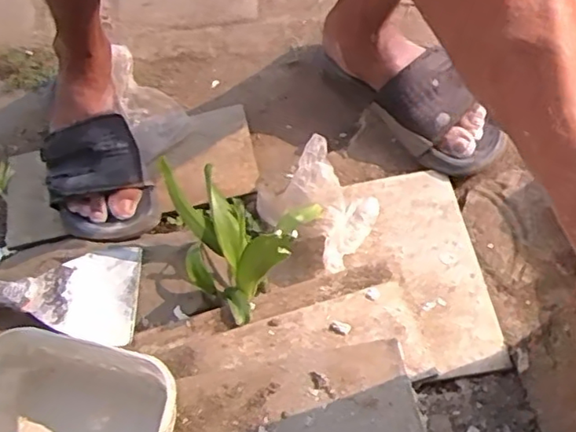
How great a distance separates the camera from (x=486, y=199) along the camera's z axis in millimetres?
663

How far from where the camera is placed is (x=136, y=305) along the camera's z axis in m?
0.565

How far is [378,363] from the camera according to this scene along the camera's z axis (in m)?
0.497

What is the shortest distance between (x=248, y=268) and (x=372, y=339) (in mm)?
123

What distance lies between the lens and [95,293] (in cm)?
56.6

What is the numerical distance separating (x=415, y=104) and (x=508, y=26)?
0.481 meters

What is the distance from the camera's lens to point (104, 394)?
475 millimetres

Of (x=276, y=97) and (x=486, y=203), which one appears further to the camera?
(x=276, y=97)

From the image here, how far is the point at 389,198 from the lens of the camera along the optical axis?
2.198 feet

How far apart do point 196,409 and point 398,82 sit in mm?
408

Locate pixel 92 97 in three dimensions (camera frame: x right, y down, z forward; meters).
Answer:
(-0.220, -0.134, 0.684)

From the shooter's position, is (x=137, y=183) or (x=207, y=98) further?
(x=207, y=98)

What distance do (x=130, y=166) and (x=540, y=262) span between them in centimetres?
43.7

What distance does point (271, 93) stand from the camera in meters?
0.796

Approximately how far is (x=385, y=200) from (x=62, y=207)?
35.6 centimetres

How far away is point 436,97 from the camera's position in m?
0.679

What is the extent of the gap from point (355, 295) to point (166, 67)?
17.29 inches

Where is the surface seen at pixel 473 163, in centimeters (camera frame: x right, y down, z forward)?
(20.1, -5.7, 67.9)

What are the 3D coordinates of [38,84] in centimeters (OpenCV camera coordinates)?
(-33.2, -17.5, 80.3)

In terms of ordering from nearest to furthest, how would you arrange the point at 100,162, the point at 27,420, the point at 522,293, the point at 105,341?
the point at 27,420
the point at 105,341
the point at 522,293
the point at 100,162

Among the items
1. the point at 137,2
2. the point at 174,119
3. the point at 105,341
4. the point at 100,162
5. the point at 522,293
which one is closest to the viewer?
the point at 105,341

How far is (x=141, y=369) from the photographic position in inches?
17.20

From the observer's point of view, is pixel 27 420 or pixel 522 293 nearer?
pixel 27 420
